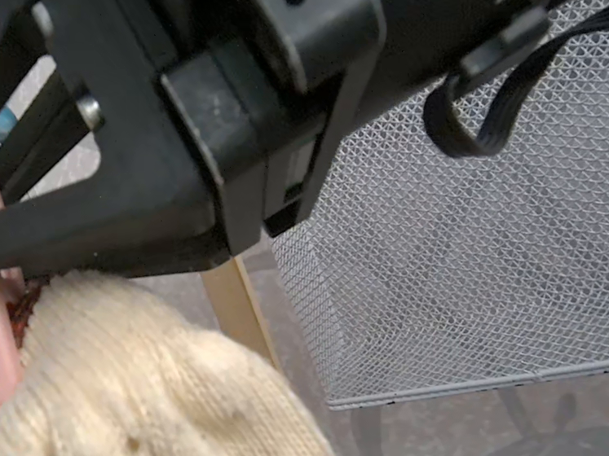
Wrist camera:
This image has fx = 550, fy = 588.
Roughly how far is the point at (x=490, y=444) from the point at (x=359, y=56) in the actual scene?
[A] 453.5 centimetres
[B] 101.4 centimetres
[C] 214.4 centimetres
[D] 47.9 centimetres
[D]
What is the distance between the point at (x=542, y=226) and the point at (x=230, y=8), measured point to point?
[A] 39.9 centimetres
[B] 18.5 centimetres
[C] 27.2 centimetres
[A]
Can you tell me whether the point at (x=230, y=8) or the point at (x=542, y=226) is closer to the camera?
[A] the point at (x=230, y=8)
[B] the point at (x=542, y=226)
[A]
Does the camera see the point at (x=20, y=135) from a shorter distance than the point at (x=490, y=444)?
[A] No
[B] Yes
[B]
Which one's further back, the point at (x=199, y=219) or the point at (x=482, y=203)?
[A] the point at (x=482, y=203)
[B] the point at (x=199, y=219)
[A]
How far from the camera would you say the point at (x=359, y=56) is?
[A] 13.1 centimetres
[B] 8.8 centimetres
[B]
